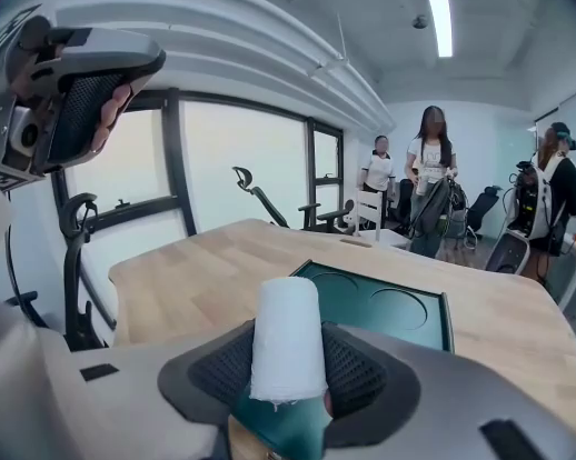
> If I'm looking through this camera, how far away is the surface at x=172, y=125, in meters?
I'd say 0.983 meters.
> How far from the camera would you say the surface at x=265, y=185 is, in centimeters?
The camera is 181.8 centimeters from the surface at x=265, y=185.
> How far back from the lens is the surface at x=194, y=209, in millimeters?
1307 millimeters, roughly.
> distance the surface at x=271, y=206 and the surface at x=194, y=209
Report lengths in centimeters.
About 67.5 centimeters apart.
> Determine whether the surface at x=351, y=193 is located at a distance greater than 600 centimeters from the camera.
no
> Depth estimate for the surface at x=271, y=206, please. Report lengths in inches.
Looks like 49.9 inches.
